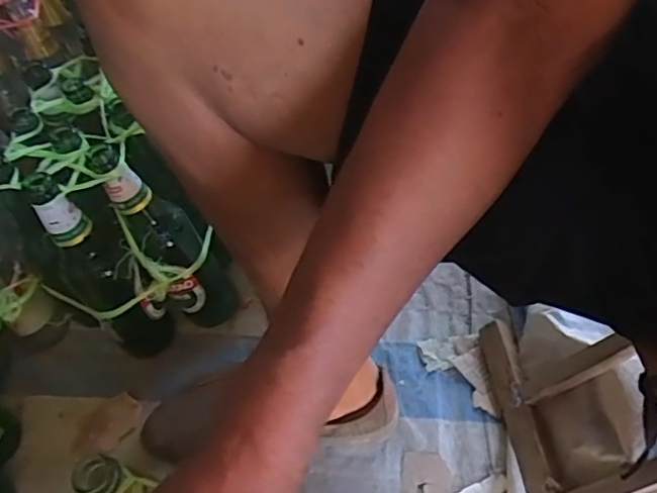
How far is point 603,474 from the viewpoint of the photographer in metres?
0.557

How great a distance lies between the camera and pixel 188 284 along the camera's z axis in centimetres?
65.5

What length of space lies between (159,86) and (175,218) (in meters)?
0.287

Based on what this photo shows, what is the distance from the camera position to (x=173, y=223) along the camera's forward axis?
2.012 ft

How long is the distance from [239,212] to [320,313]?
0.555 ft

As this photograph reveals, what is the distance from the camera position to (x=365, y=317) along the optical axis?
0.274 metres

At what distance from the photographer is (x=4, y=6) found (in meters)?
0.736

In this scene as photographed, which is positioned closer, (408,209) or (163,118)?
(408,209)

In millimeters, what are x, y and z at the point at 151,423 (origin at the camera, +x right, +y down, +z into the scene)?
(-194, 194, 634)

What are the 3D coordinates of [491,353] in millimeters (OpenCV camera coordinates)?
(190, 124, 674)

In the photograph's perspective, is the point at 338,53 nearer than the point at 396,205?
No

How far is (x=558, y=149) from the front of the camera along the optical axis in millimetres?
336

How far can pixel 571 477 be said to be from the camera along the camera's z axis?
0.577 meters

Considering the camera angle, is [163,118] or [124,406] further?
[124,406]

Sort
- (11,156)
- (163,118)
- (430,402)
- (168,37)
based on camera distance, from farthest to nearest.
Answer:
(430,402)
(11,156)
(163,118)
(168,37)

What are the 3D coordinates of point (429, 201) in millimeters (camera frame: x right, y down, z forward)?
(47, -21, 272)

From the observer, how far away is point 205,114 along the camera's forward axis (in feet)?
1.175

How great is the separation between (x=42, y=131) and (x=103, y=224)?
112 mm

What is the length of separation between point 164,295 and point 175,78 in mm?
366

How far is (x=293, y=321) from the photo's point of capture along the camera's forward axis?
27.5 centimetres

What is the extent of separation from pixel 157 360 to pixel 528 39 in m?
0.597

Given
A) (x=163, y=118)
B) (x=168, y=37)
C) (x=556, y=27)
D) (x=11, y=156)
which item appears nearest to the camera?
(x=556, y=27)

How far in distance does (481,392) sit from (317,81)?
18.01 inches
